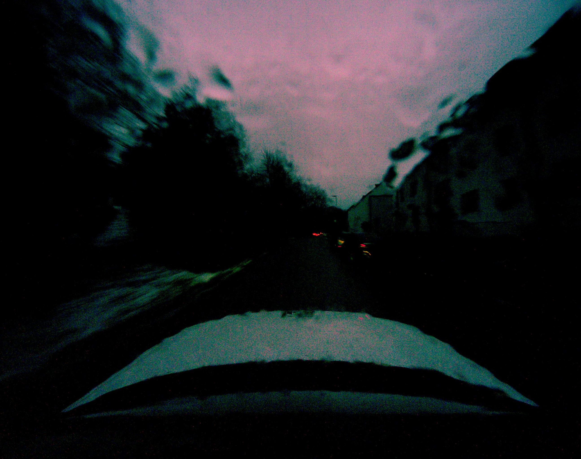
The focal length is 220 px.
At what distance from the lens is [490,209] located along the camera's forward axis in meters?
13.0

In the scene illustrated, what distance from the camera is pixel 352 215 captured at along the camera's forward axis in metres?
40.9

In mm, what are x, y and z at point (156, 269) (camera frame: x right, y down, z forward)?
(-4212, 1243, 6609)

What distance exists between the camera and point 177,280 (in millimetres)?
5636

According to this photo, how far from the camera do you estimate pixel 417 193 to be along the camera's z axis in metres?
21.7

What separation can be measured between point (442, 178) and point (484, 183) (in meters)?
4.52

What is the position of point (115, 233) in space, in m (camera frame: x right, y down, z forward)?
(-9.96, 0.28, 12.13)

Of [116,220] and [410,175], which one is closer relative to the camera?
[116,220]

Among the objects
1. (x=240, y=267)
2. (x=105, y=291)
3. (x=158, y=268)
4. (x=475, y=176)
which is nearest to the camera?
(x=105, y=291)

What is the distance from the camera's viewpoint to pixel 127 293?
184 inches

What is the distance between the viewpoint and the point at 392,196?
38.5 meters

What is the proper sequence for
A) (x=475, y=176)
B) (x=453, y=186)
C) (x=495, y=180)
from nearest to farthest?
(x=495, y=180), (x=475, y=176), (x=453, y=186)

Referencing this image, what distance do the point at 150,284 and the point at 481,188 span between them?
17.8 metres

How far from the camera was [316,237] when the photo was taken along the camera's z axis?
219 ft

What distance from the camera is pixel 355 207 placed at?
1609 inches

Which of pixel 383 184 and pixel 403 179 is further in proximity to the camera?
pixel 383 184

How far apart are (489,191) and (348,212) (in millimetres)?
28181

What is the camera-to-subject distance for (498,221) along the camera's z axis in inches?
492

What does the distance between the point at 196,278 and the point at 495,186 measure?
53.3 feet

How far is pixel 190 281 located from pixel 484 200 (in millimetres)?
16762

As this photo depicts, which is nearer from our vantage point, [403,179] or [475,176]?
[475,176]

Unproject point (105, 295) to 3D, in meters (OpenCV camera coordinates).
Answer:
(-4.02, 1.42, 4.63)

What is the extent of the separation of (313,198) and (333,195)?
1257 centimetres
